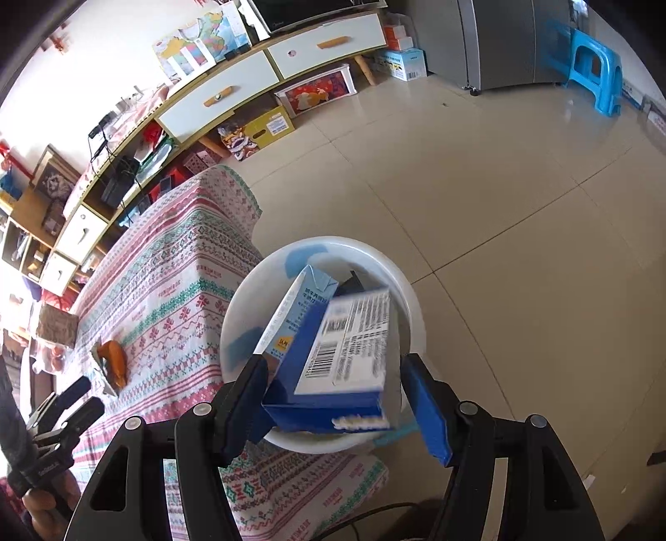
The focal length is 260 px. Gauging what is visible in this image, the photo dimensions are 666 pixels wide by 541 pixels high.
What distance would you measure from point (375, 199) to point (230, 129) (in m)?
0.722

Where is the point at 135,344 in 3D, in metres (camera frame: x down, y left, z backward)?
(0.068, 0.263, -0.258)

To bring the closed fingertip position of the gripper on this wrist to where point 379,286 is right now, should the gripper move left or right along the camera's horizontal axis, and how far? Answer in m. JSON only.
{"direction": "right", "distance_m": 0.041}

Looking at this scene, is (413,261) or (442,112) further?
(442,112)

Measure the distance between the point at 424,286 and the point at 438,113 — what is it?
0.686 m

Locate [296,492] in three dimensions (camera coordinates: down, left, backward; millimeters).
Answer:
(214, 40, -211)

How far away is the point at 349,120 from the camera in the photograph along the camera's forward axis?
2.641 feet

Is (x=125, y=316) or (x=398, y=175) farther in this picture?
(x=398, y=175)

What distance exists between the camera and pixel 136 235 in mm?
362

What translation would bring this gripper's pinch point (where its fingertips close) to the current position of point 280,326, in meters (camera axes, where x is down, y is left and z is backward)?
(-0.008, 0.047, -0.085)

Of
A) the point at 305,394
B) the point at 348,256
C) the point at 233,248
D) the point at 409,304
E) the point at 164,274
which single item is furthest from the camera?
the point at 233,248

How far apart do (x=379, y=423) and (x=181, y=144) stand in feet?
3.751

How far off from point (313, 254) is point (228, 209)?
0.887 feet

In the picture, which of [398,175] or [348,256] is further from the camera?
[398,175]

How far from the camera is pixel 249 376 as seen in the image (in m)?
0.093

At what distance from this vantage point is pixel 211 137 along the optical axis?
0.852 m

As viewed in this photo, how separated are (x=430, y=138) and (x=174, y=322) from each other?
816mm

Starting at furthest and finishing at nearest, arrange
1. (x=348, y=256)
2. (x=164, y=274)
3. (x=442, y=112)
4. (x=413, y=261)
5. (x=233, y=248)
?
(x=442, y=112), (x=413, y=261), (x=233, y=248), (x=164, y=274), (x=348, y=256)

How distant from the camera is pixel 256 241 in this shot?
0.693 meters

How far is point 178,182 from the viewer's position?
90.2 centimetres

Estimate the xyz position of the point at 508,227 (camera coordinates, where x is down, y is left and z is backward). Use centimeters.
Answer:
(-15.2, -40.7, -48.6)

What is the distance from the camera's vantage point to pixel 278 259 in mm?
245

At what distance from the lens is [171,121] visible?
26.36 inches

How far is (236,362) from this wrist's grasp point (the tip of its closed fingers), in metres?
0.144

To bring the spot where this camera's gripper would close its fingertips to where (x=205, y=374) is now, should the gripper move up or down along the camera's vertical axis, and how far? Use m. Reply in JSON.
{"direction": "down", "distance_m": 0.041}

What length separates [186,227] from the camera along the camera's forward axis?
0.315m

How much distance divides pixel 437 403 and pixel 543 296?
526 millimetres
